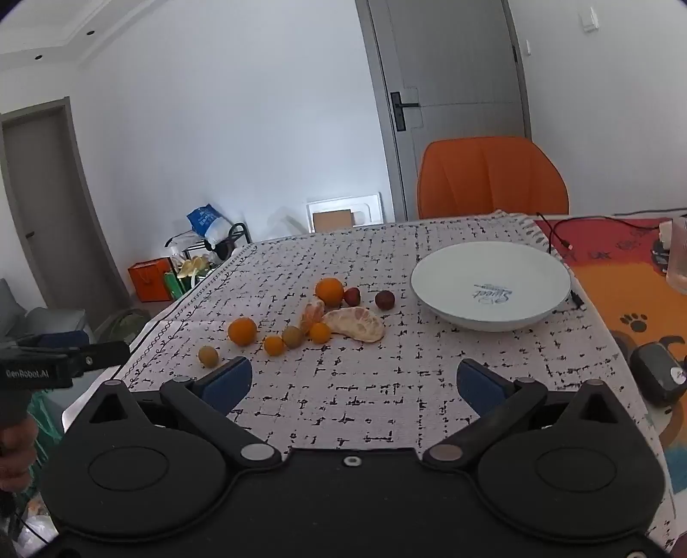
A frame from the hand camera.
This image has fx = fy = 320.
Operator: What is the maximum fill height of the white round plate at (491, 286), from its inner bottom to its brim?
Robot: 33 millimeters
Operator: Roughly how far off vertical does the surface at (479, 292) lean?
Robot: 89 deg
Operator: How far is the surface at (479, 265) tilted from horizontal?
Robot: 31 deg
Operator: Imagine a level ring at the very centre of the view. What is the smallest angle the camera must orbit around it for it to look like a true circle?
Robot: 63 deg
